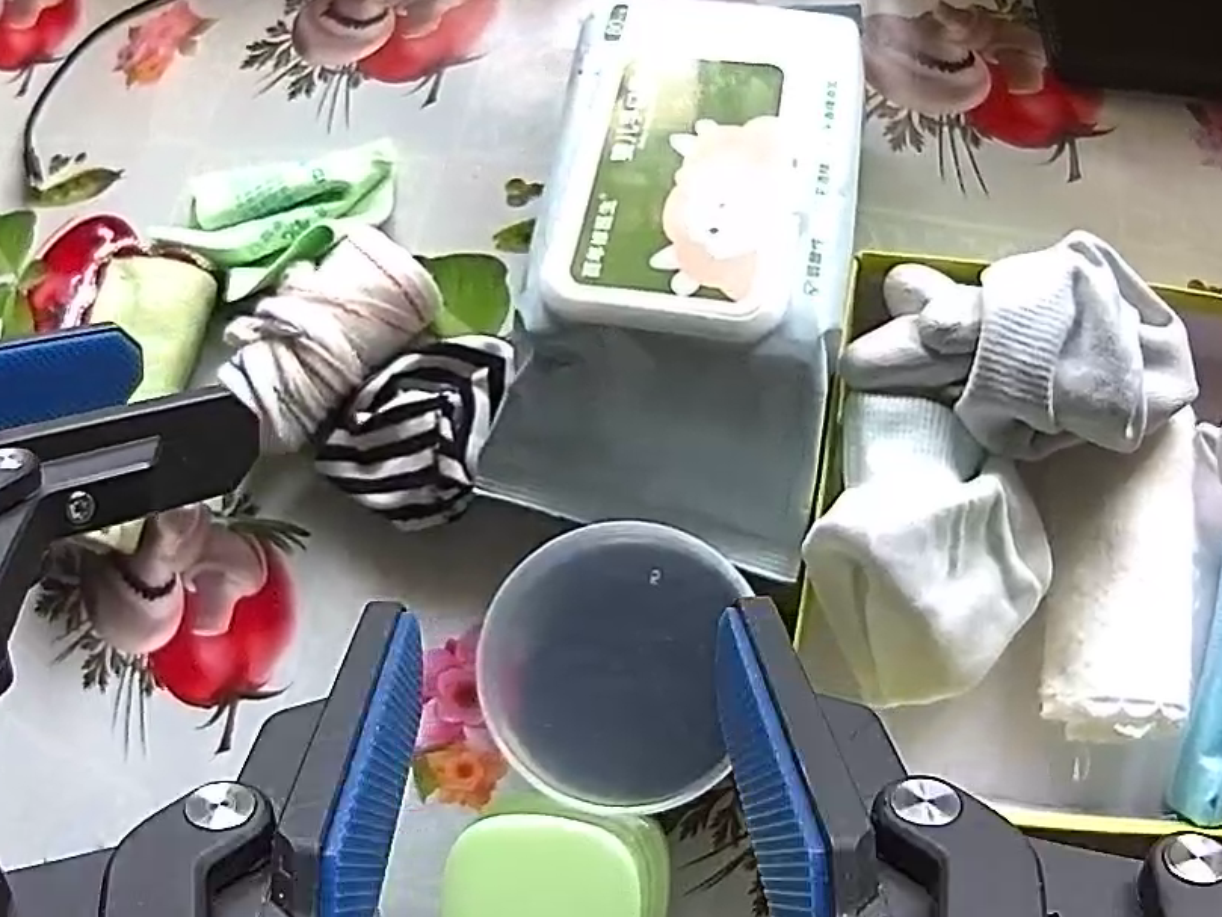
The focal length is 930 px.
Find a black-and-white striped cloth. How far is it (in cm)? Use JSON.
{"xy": [408, 440], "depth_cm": 28.1}
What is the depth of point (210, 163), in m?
0.377
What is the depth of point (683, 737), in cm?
20.7
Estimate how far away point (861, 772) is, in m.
0.086
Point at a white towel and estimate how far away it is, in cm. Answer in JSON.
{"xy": [1121, 515], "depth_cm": 22.3}
